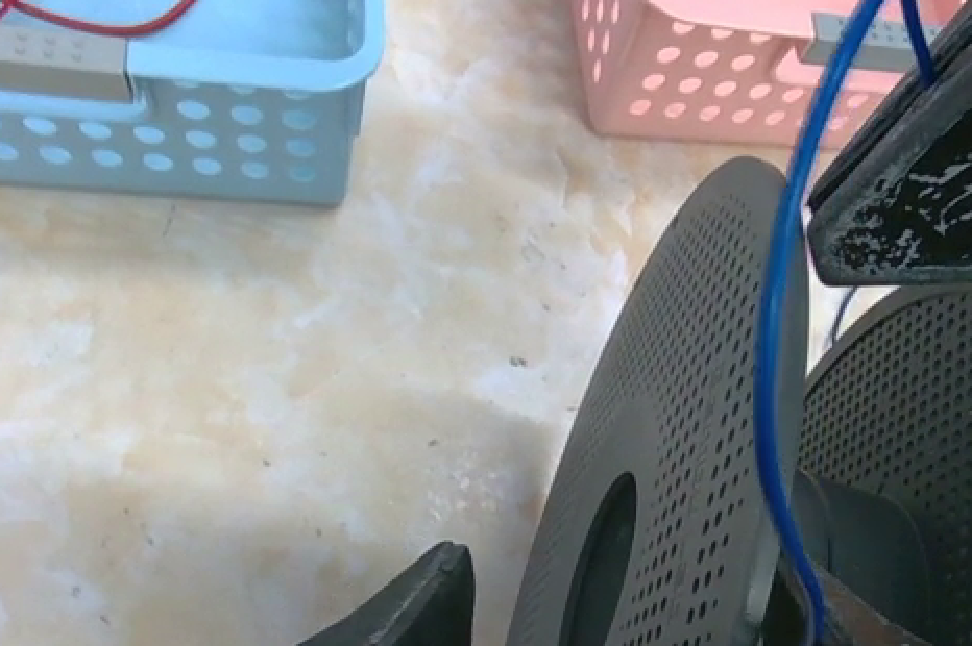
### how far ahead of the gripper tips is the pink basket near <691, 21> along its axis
21.5 cm

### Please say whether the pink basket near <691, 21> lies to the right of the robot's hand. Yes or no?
yes

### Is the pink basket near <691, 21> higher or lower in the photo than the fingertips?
higher

